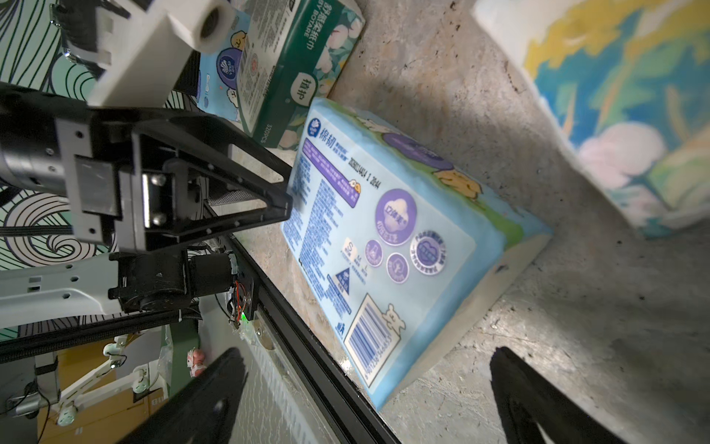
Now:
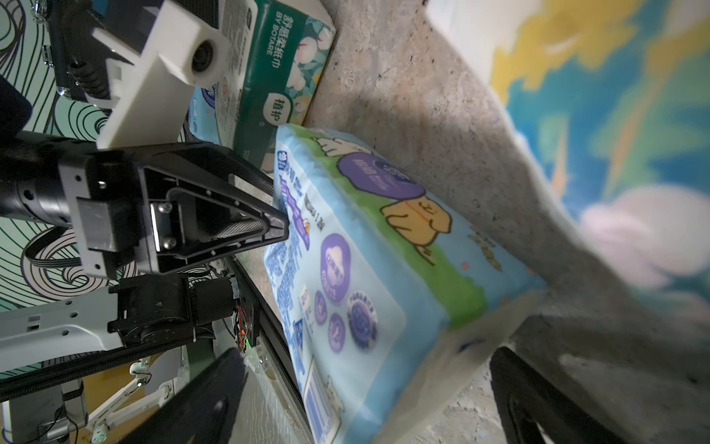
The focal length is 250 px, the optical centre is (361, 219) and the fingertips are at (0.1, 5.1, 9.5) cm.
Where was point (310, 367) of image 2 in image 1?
[361, 304]
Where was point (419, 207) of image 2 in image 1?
[455, 175]
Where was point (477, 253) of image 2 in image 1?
[507, 207]
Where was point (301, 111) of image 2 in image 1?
[324, 93]
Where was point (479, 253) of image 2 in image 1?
[508, 207]
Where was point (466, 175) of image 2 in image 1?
[479, 152]
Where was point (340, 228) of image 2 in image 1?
[401, 184]
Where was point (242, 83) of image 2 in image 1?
[276, 60]
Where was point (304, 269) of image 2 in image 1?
[346, 225]
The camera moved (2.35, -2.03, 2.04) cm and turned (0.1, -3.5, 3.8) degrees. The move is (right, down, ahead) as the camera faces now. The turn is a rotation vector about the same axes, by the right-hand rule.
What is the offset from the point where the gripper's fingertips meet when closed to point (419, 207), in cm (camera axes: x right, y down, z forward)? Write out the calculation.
Same point in image 1: (455, 175)
Lens distortion: small, but non-square pixels can throw off triangulation
Depth: about 10.1 cm
Right of the camera = (x - centre x) * depth / focal length = (419 - 361) * 10.1 / 250 = 2.3 cm
Down from the camera = (y - centre y) * depth / focal length = (207 - 219) * 10.1 / 250 = -0.5 cm
Offset = (right, down, depth) - fingertips = (2.3, -0.5, 10.1) - (0.1, 5.1, 9.5) = (2.2, -5.6, 0.6) cm
Between the fingers? no
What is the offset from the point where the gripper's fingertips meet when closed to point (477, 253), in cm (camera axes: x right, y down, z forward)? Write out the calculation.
Same point in image 1: (507, 207)
Lens distortion: small
Corrected for the turn = (507, 207) rotated by (-0.1, 3.5, -3.8) degrees = (527, 196)
Shift in y = 196 - 253 = -57 px
Pixels from centre = 196 - 219 = -23 px
Depth = (focal length * move down - pixels from centre * move ahead) / shift = (250 * (-2.03) - (-23) * 2.04) / (-57) = (-507.5 - (-46.92)) / (-57) = -460.58 / (-57) = 8.1 cm
Right of the camera = (x - centre x) * depth / focal length = (477 - 361) * 8.1 / 250 = 3.8 cm
Down from the camera = (y - centre y) * depth / focal length = (253 - 219) * 8.1 / 250 = 1.1 cm
Offset = (right, down, depth) - fingertips = (3.8, 1.1, 8.1) - (0.1, 5.1, 9.5) = (3.7, -4.0, -1.4) cm
Between the fingers? no
